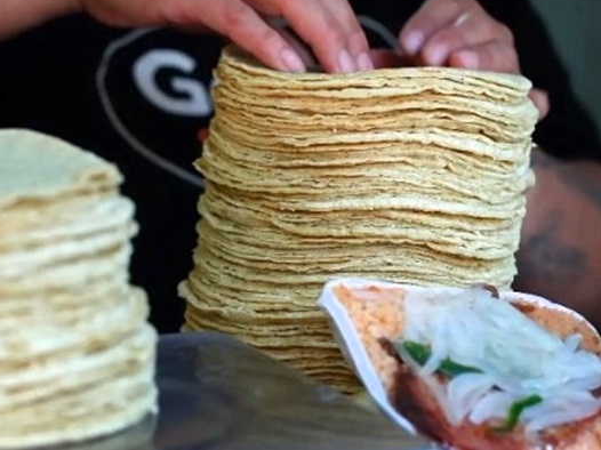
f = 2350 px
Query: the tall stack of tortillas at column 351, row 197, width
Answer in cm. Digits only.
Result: 16.4
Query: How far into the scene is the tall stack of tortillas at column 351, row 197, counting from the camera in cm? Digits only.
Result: 105.7
